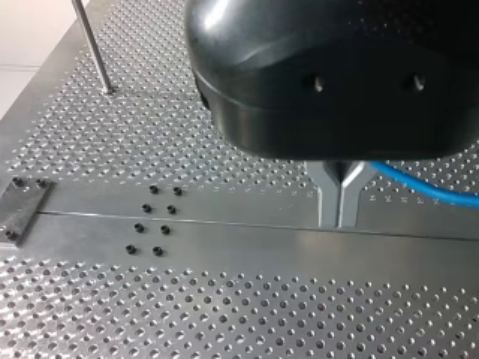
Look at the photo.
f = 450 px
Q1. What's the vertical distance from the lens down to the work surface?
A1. 439mm.

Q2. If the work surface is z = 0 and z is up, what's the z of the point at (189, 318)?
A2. 0mm.

